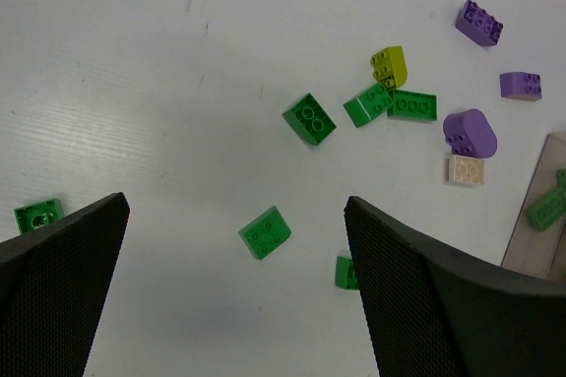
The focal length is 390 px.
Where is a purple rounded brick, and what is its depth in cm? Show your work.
Location: (471, 137)
Edge pixels: (464, 112), (475, 157)
Apparent size = sqrt((475 - 464)^2 + (157 - 112)^2) = 46 px
Real size ≈ 5.5 cm
Distance = focal length * real size / apparent size = 390 * 5.5 / 46 = 46.6 cm
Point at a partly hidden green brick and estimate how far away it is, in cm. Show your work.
Location: (267, 231)
Edge pixels: (248, 246), (284, 220)
Apparent size = sqrt((284 - 248)^2 + (246 - 220)^2) = 44 px
Real size ≈ 4.4 cm
Distance = focal length * real size / apparent size = 390 * 4.4 / 44 = 39.0 cm
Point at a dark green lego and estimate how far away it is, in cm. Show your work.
Location: (345, 280)
Edge pixels: (346, 289), (349, 258)
Apparent size = sqrt((349 - 346)^2 + (289 - 258)^2) = 31 px
Real size ≈ 3.2 cm
Distance = focal length * real size / apparent size = 390 * 3.2 / 31 = 40.3 cm
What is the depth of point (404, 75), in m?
0.429
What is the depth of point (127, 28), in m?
0.370
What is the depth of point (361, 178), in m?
0.433
